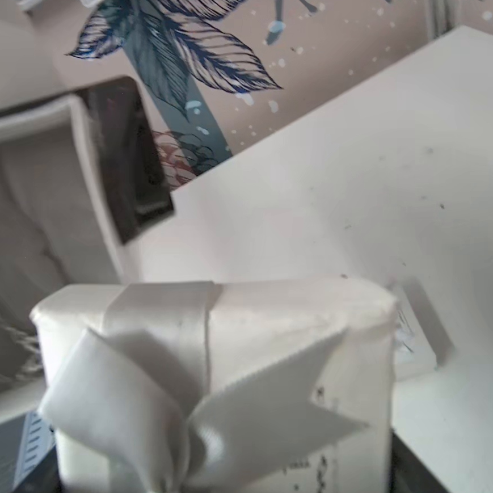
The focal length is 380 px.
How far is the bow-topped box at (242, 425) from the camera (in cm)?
7.6
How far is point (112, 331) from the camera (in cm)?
7.5
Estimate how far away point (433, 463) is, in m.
0.30
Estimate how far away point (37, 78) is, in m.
0.18
